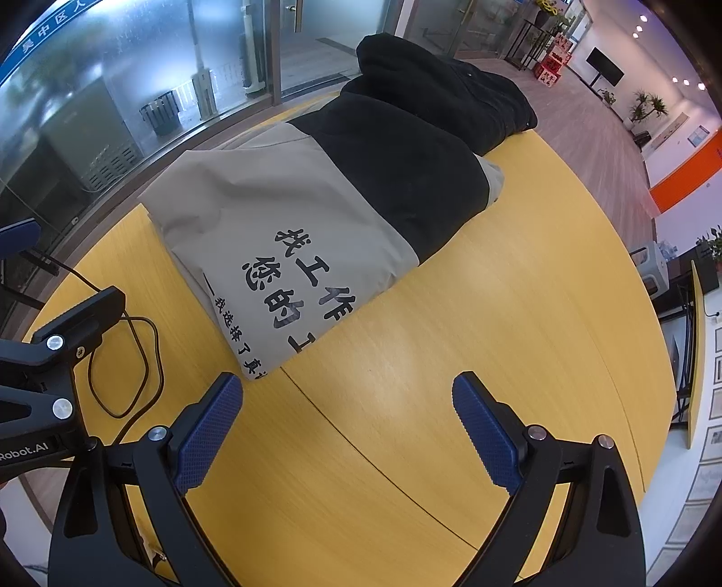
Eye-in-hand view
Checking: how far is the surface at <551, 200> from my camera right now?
40.1 cm
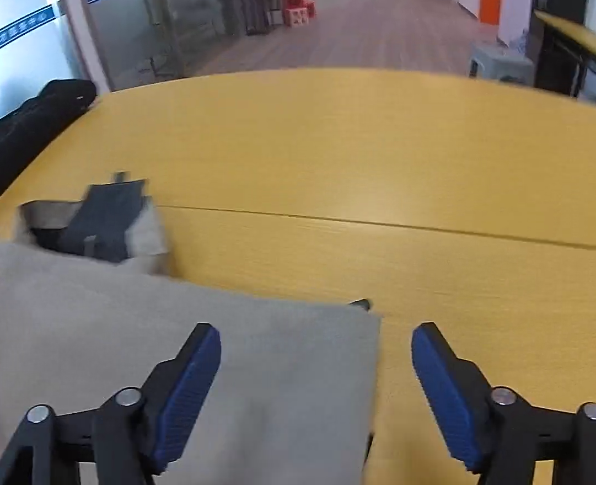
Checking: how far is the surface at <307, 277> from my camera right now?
24.5 cm
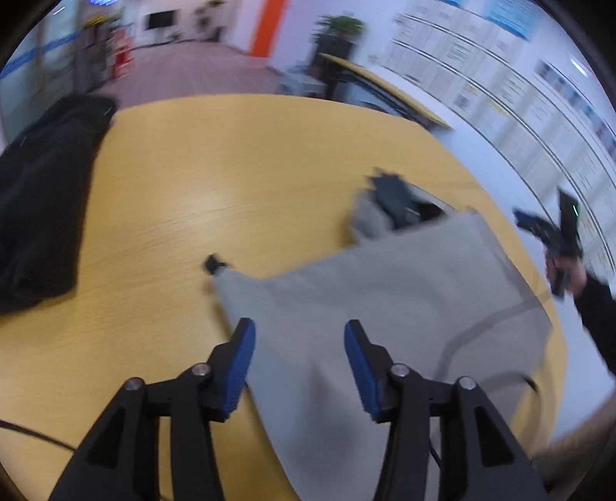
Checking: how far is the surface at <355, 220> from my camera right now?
27.3 cm
